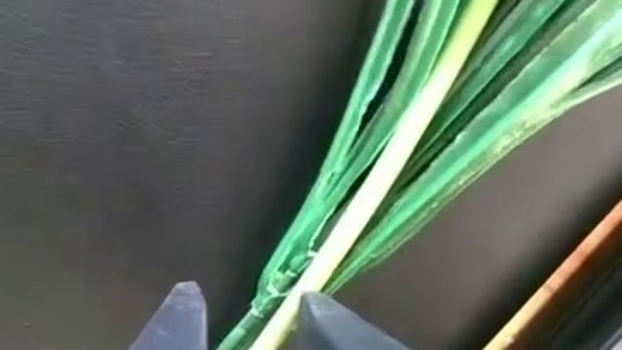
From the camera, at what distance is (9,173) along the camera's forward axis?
0.103m

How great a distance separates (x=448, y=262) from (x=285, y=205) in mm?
46

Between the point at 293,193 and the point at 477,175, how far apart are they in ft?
0.129

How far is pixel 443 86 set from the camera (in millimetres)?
115

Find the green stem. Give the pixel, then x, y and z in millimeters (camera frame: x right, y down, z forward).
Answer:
(361, 205), at (10, 7, 117)

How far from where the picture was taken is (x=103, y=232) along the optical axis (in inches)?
4.48

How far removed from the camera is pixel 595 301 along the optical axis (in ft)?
0.530

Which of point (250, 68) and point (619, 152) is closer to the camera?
point (250, 68)

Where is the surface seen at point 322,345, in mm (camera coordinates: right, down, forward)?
(2, 26, 84)

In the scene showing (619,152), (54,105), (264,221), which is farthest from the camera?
(619,152)

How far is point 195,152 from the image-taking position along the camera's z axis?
0.116 metres

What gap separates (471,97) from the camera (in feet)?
0.390

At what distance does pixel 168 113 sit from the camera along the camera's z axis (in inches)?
4.39

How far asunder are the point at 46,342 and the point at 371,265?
0.249 ft

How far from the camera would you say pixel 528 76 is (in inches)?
4.61

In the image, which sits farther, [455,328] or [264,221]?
[455,328]

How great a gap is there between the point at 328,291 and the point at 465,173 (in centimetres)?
3.8

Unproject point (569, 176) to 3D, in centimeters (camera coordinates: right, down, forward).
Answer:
(6.3, 0.1, 14.6)
